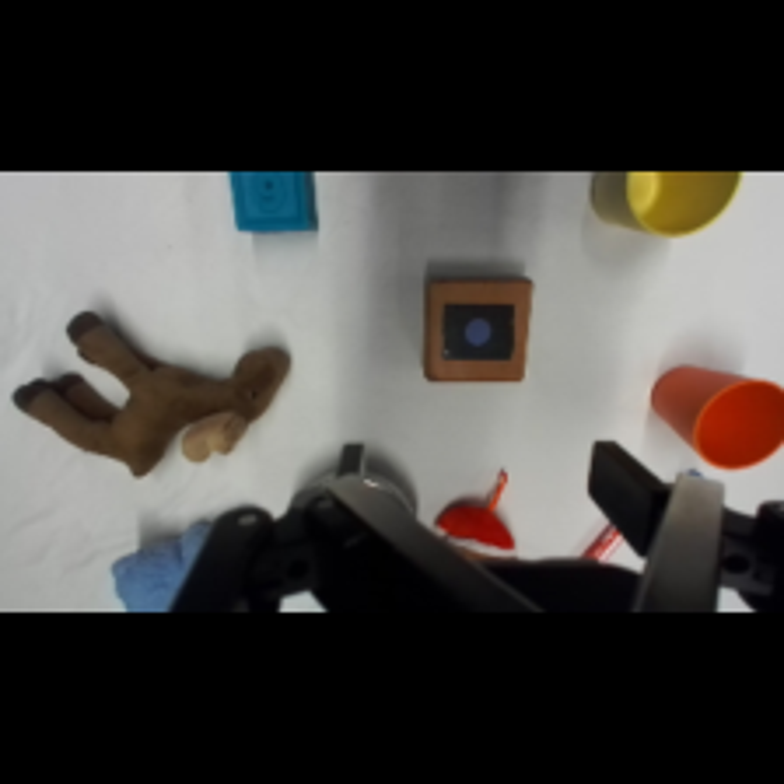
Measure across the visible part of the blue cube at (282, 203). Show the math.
True size ≈ 6.0 cm
Endpoints: (232, 203), (313, 203)
Size in pixels = 313 − 232 = 81 px
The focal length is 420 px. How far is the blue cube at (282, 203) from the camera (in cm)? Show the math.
Depth = focal length × true size ÷ size in pixels = 420 × 6.0 ÷ 81 = 31.1 cm
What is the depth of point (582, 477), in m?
0.45
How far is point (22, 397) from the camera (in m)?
0.37
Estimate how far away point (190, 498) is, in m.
0.45
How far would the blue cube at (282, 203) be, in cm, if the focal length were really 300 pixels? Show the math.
Depth = focal length × true size ÷ size in pixels = 300 × 6.0 ÷ 81 = 22.2 cm
